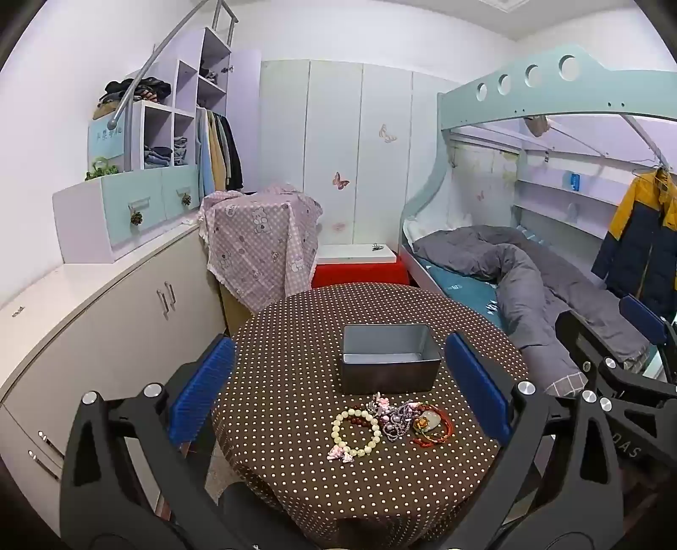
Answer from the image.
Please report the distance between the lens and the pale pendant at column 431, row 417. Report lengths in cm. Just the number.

30

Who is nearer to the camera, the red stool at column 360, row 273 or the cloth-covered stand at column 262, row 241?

cloth-covered stand

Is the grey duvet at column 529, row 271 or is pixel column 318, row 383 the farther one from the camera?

grey duvet at column 529, row 271

